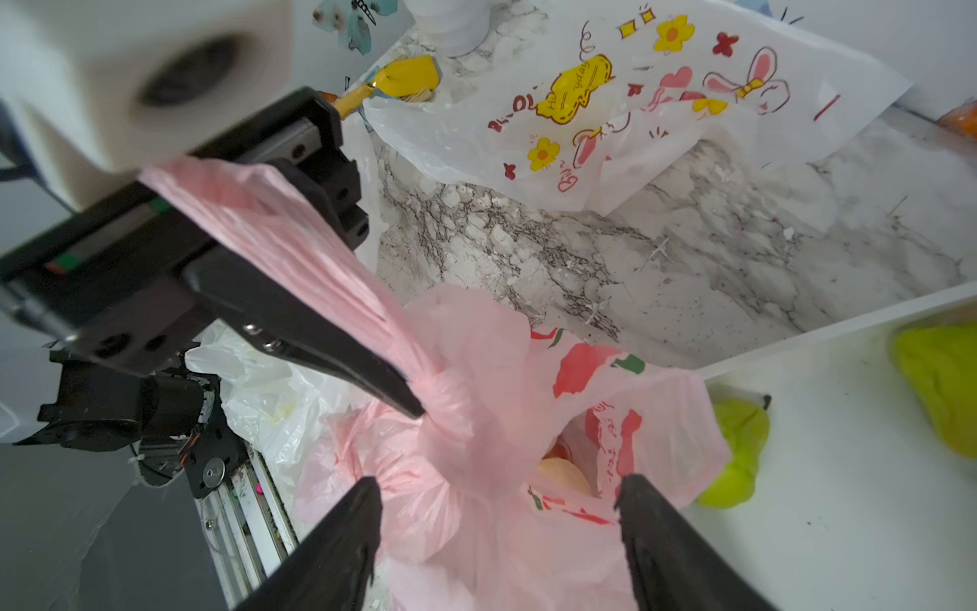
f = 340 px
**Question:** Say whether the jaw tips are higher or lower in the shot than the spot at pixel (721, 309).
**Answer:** lower

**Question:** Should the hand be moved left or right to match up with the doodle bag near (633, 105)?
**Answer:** right

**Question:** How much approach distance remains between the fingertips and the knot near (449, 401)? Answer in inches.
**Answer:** 0.7

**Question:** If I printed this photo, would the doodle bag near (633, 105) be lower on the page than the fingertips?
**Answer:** no

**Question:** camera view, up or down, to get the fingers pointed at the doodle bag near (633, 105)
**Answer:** up

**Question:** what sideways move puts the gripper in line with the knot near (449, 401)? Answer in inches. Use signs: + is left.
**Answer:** +0.5

